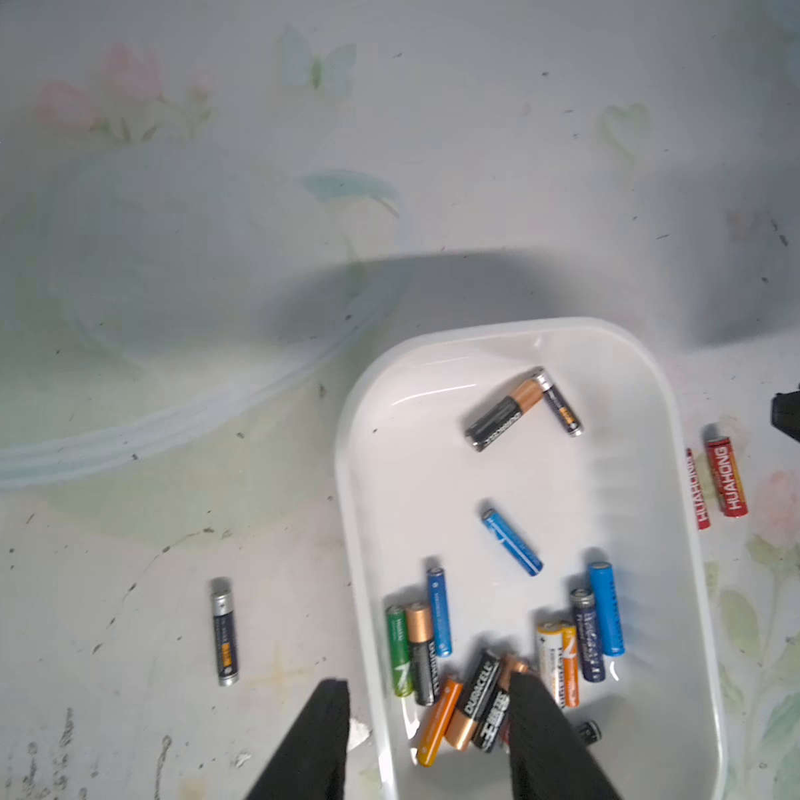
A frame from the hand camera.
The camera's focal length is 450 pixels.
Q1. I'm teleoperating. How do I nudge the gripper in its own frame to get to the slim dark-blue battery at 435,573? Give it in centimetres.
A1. 0.3 cm to the right, 9.1 cm down, 12.1 cm forward.

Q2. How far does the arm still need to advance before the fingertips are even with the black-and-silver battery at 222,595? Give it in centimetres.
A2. 9.9 cm.

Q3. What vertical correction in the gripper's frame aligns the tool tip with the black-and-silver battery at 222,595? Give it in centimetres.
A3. 8.3 cm down.

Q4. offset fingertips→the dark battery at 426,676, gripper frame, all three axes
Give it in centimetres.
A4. 0.2 cm to the left, 13.1 cm down, 9.2 cm forward.

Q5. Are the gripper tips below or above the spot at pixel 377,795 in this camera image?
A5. Above.

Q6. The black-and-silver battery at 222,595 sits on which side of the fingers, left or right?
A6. Left.

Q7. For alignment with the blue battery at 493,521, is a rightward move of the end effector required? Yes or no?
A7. Yes.

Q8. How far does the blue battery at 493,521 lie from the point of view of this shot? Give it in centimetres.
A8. 25.0 cm.

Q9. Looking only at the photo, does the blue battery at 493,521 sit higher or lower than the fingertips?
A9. Higher.

